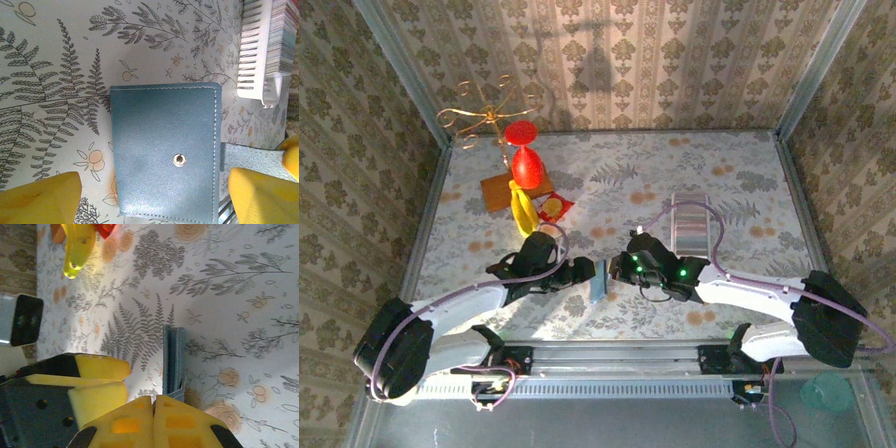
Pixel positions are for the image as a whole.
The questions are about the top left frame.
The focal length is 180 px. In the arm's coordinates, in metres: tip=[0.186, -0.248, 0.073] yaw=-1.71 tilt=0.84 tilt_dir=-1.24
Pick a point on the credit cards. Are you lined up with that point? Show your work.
Credit cards: pixel (282, 32)
Going straight down, the gripper lands at: (98, 153)
Gap right in the picture: about 0.236 m
Gap up in the picture: about 0.121 m
Picture right, in the arm's axes = (cos(yaw), sin(yaw)) = (cos(-1.71), sin(-1.71)) = (-0.139, -0.990)
Picture up, in the arm's axes = (-sin(yaw), cos(yaw)) = (0.990, -0.139)
Move = gap right * picture right + gap up * picture up = 0.236 * (-0.139, -0.990) + 0.121 * (0.990, -0.139) = (0.087, -0.250) m
Goal = tip + move = (0.186, -0.248) + (0.087, -0.250) = (0.273, -0.498) m
Length of the move = sqrt(0.087^2 + (-0.250)^2) = 0.265 m
Lined up (within 0.02 m)? 0.265 >= 0.02, so no
